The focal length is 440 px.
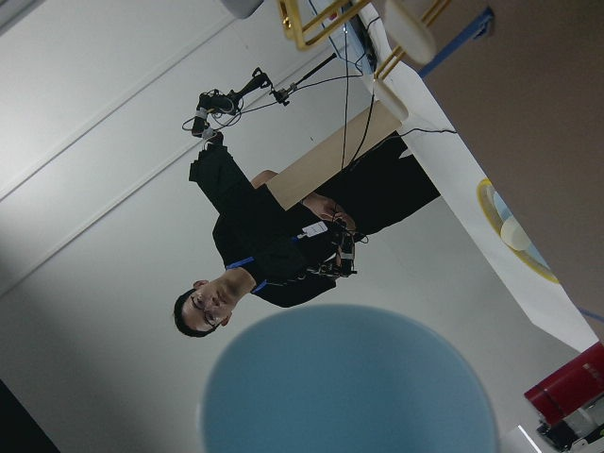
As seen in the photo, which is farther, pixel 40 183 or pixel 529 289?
pixel 40 183

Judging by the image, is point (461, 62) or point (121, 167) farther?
point (121, 167)

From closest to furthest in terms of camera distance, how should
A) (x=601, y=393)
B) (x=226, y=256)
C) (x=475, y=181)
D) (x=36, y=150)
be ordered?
(x=601, y=393)
(x=475, y=181)
(x=226, y=256)
(x=36, y=150)

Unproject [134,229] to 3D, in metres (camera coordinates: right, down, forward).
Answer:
(-0.963, 0.008, 2.517)

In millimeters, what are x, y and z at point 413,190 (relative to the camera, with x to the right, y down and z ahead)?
(410, -140, 1610)

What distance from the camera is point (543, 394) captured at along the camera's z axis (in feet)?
2.412

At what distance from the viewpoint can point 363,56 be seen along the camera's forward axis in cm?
100.1

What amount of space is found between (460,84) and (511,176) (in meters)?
0.130

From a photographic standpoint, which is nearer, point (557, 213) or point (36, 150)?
point (557, 213)

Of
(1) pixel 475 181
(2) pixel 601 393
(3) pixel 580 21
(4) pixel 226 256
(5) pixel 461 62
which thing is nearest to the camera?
(3) pixel 580 21

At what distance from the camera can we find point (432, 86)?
0.570m

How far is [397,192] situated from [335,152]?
1.623ft

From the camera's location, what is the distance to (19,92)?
96.82 inches

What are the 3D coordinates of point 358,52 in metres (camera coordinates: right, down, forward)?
(0.128, -0.404, 1.006)

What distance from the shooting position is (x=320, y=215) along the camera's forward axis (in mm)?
1544

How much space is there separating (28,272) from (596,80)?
9.454 feet

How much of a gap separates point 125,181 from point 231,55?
93.1 centimetres

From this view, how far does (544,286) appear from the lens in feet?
3.380

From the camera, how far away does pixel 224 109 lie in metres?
1.263

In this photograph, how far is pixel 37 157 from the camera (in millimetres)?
2486

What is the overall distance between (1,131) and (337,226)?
212.5cm

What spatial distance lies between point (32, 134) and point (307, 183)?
204.6 cm

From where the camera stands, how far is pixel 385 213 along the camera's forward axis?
1.618 meters
